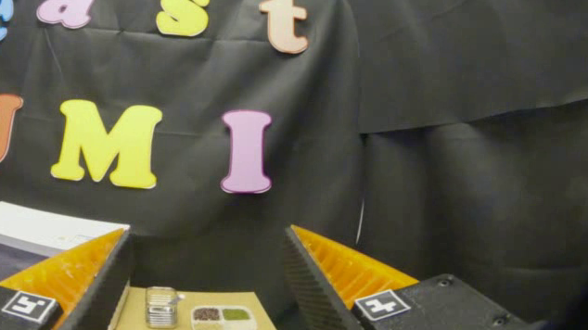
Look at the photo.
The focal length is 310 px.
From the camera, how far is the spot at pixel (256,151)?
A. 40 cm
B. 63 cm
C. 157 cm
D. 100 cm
D
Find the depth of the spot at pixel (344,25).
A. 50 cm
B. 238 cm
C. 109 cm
C
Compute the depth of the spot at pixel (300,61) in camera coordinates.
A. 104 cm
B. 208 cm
A
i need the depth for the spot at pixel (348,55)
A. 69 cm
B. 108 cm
B
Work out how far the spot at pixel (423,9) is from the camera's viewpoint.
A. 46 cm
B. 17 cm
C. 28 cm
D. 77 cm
D
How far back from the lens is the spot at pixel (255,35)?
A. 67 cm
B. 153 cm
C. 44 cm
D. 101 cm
D
